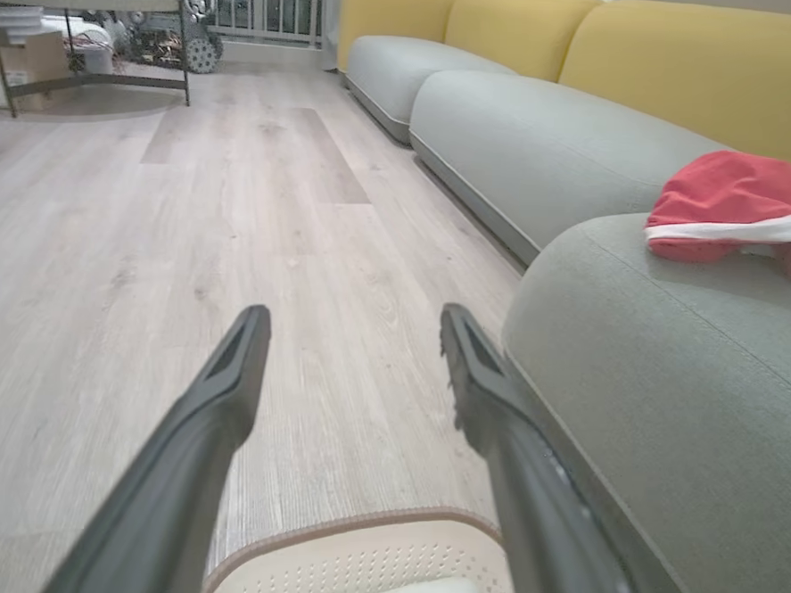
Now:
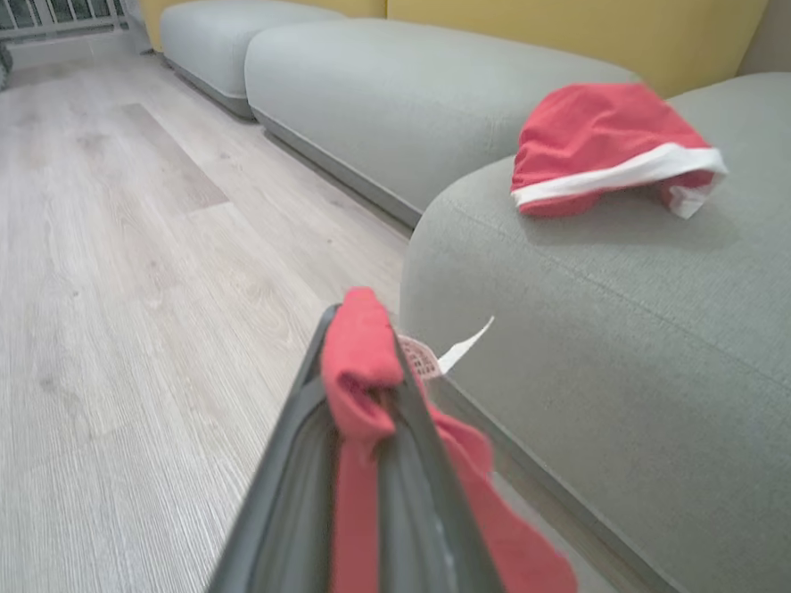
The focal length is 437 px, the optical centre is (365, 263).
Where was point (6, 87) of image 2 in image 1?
[213, 71]
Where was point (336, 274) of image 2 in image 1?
[448, 286]
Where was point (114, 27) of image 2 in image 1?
[309, 44]
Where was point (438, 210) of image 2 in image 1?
[570, 235]
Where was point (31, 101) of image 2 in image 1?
[230, 86]
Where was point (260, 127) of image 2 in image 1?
[412, 153]
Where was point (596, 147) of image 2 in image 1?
[732, 205]
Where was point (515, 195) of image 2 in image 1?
[647, 231]
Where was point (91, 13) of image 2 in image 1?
[294, 29]
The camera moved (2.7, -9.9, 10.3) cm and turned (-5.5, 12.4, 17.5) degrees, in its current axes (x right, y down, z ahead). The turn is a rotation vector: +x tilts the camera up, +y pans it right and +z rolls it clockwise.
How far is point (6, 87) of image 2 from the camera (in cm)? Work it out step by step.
In image 1: (213, 71)
Lens distortion: too large to triangulate
Estimated depth ≈ 245.4 cm
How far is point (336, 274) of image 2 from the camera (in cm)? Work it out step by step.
In image 1: (448, 286)
Lens distortion: small
With the camera's turn undone = (448, 286) rotated by (5.5, -12.4, -17.5) degrees = (351, 233)
Parallax in y = 233 − 274 = -41 px
Pixels from centre = 233 − 263 = -30 px
Depth = (focal length × move down − pixels from centre × move ahead) / parallax = (437 × (-9.9) − (-30) × 10.3) / (-41) = (-4326.3 − (-309)) / (-41) = -4017.3 / (-41) = 98.0 cm
